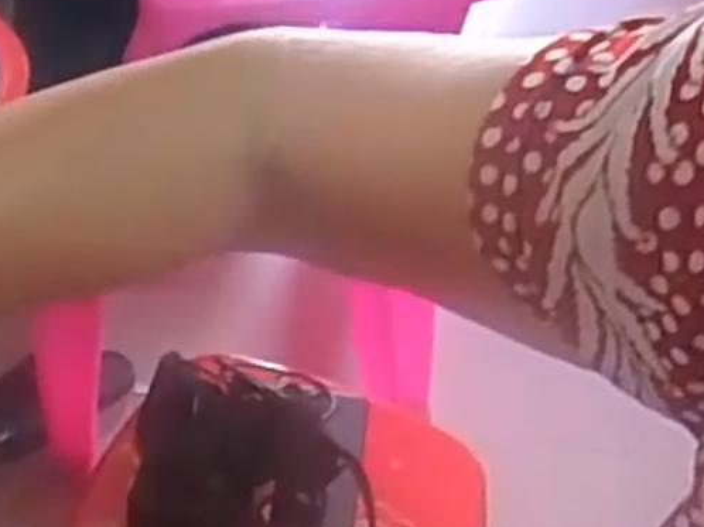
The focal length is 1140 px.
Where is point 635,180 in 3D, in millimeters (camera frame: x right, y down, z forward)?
(62, -18, 270)

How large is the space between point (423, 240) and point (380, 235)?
0.013 meters

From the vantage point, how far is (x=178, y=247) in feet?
1.158

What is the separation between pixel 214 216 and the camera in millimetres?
349

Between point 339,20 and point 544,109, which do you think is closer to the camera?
point 544,109

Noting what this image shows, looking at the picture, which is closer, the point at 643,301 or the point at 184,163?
the point at 643,301

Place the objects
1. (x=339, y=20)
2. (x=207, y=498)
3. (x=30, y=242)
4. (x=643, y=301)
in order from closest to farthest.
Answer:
(x=643, y=301) < (x=30, y=242) < (x=207, y=498) < (x=339, y=20)

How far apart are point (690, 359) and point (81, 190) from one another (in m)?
0.175

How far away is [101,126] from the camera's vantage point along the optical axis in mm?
344

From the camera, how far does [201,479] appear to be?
0.727 m

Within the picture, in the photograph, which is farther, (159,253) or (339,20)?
(339,20)

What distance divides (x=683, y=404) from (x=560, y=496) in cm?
52.2

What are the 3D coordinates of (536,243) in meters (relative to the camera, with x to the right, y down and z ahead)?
(0.044, -0.004, 0.289)

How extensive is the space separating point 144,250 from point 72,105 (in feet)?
0.163

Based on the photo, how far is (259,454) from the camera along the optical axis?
72.3 cm

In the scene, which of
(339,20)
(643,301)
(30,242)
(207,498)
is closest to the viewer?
(643,301)

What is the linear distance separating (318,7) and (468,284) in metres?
0.640

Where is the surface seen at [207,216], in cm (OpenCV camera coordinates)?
(-4.4, -1.4, 34.9)

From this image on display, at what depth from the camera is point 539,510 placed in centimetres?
79.6

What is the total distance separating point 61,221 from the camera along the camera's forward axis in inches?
13.23

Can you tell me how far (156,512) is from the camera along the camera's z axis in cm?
73.1

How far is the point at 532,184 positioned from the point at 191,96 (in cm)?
11.4

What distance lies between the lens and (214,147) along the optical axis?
34.5cm
